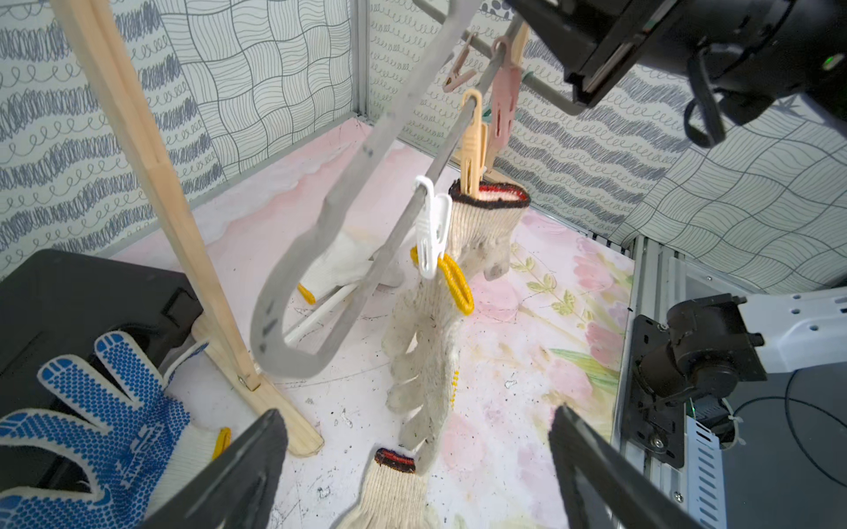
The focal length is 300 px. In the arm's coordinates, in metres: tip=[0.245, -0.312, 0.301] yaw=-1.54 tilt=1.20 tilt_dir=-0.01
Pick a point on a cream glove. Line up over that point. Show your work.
Cream glove: pixel (483, 221)
Going straight down, the gripper lands at: (388, 503)
Offset right in the picture ≈ 0.058 m
Offset up in the picture ≈ 0.149 m
Picture right, in the arm's axes = (cos(yaw), sin(yaw)) = (cos(-1.54), sin(-1.54)) = (0.031, -1.000)
Picture up, in the arm's axes = (-sin(yaw), cos(yaw)) = (1.000, 0.031)
Move = offset right × picture right + offset up × picture up = 0.058 × (0.031, -1.000) + 0.149 × (1.000, 0.031) = (0.151, -0.053) m
New position = tip + move = (0.245, -0.312) + (0.151, -0.053) = (0.396, -0.365) m
Distance to move = √(0.151² + (-0.053)²) = 0.160 m
Lined up before the move (within 0.02 m)? 0.160 ≥ 0.02, so no
